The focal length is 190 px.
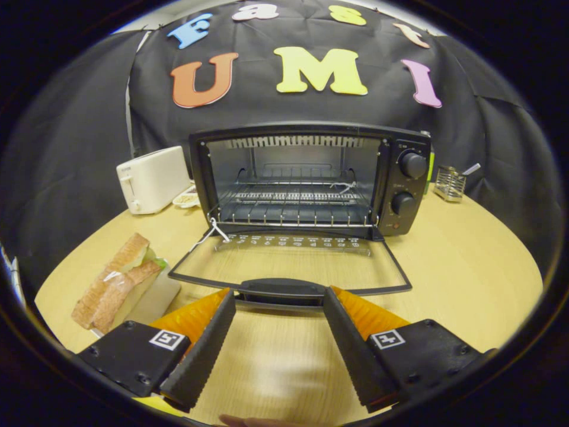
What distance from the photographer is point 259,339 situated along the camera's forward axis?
0.150 metres

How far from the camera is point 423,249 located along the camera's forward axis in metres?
0.261

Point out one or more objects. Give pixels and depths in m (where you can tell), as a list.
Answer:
- white board (154, 300): 0.161 m
- small dish (186, 199): 0.485 m
- white pop-up toaster (151, 179): 0.394 m
- black toaster oven (312, 178)
- wire holder (451, 182)
- wire rack (294, 207)

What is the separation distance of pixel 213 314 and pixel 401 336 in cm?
10.7

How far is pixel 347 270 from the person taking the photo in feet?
0.785

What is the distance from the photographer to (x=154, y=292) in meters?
0.164

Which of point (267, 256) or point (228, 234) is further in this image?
point (228, 234)

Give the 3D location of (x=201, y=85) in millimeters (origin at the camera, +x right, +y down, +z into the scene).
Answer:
(-331, -599, 562)

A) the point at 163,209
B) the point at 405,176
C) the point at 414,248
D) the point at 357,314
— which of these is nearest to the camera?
the point at 357,314

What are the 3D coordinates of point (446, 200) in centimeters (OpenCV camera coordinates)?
(50.9, -5.4, 45.4)

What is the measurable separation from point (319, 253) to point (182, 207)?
360 mm

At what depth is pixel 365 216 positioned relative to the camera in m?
0.280

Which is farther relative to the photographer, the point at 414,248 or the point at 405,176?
the point at 414,248

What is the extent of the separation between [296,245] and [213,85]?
2.489ft

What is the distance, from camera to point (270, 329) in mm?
162

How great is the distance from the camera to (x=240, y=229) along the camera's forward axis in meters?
0.310

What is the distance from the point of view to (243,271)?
248 mm

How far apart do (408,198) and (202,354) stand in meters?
0.293
